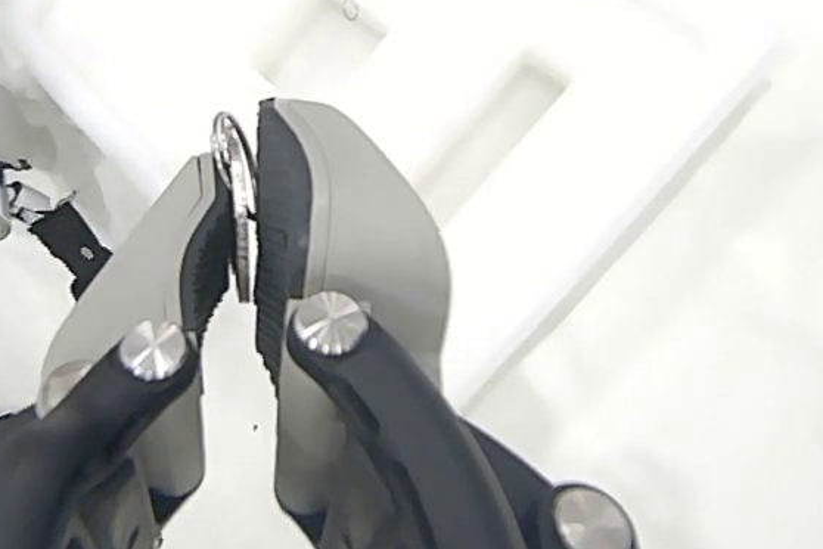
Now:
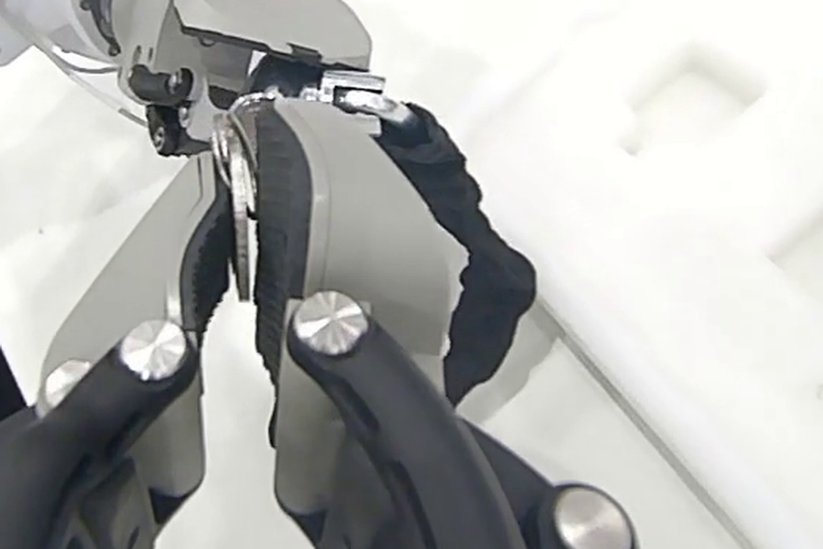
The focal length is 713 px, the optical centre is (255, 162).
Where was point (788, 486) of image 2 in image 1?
hidden
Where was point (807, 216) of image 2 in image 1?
[290, 15]
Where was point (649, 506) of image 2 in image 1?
hidden
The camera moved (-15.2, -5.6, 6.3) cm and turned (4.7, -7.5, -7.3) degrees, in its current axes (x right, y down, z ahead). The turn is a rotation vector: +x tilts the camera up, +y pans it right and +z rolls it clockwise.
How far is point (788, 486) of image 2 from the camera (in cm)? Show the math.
In image 1: hidden, so can't triangulate
Depth by eye ≈ 23.4 cm
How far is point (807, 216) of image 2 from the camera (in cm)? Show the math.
In image 1: (290, 15)
Lens distortion: too large to triangulate
Depth by eye ≈ 26.5 cm
